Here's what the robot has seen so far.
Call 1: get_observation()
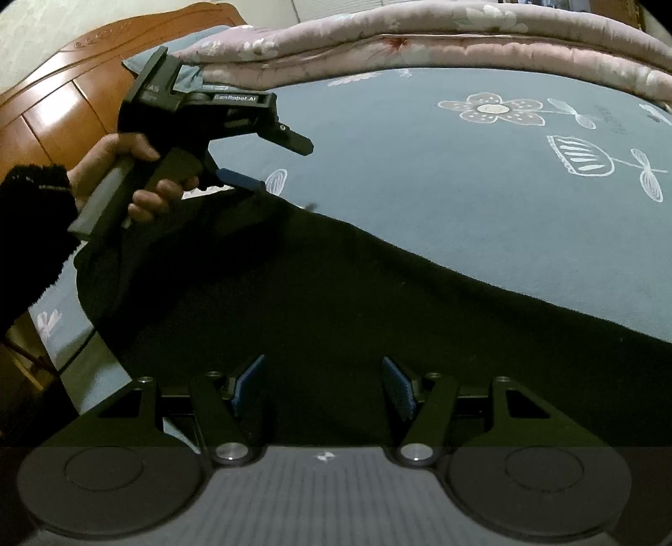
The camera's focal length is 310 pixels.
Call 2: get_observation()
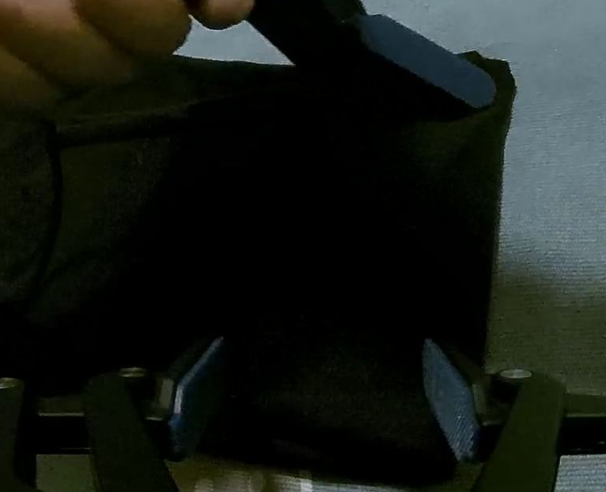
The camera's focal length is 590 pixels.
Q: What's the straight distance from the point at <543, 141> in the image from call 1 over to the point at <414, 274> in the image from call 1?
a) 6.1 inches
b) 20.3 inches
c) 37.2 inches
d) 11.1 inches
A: d
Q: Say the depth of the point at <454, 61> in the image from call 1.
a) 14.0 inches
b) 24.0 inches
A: b
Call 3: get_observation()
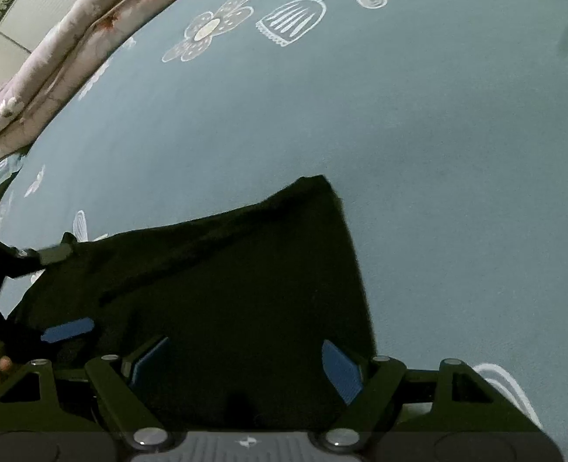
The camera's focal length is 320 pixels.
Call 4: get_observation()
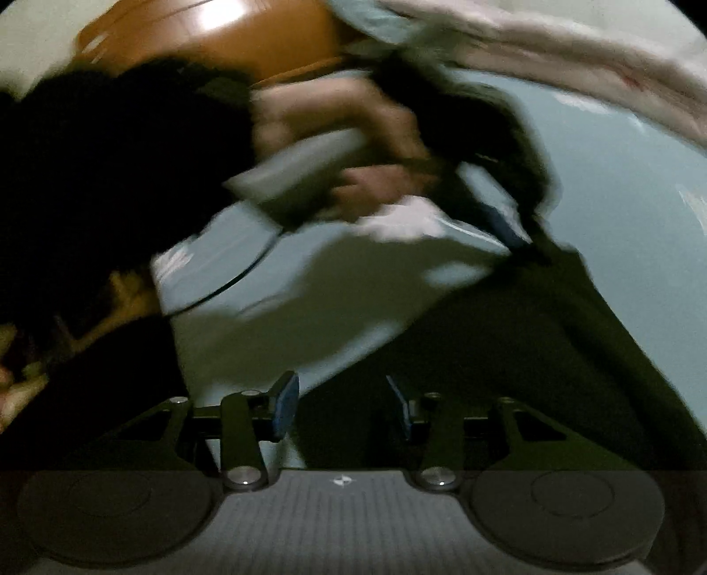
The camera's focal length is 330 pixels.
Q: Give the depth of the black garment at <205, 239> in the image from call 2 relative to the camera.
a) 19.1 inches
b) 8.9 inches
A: b
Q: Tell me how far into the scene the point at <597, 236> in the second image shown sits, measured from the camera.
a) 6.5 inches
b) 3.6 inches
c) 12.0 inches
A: a
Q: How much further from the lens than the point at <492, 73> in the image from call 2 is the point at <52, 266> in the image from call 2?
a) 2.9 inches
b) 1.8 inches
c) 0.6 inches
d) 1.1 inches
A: b
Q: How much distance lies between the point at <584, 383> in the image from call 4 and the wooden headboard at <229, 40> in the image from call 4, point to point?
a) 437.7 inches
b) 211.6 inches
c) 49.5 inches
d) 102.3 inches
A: c
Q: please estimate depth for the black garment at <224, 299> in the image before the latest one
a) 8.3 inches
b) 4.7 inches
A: a
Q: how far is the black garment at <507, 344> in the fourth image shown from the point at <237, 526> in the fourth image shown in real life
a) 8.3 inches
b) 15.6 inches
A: a
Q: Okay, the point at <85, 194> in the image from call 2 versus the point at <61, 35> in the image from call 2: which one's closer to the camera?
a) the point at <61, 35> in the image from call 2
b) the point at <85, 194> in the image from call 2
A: a
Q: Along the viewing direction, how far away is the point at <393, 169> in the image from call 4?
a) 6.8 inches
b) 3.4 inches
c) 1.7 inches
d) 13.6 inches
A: a
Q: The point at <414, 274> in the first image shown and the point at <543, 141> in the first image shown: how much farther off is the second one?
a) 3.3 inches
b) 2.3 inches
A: a
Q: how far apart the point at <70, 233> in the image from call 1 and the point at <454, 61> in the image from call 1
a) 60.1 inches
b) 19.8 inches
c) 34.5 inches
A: c
